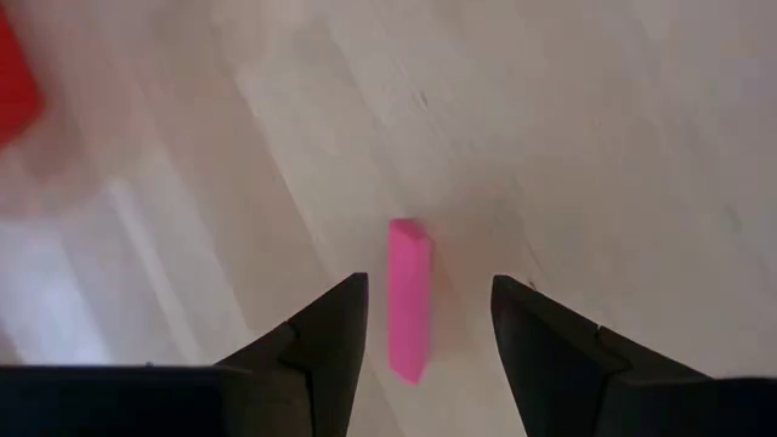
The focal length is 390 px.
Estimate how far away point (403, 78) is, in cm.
14.8
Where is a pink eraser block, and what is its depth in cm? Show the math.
Pixel: (408, 240)
Edges: (409, 220), (409, 380)
Apparent span = 380 − 220 = 160 px
Physical span ≈ 6.3 cm
Depth = focal length × physical span / apparent span = 390 × 6.3 / 160 = 15.4 cm
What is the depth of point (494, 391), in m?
0.148
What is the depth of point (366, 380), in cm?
16.3
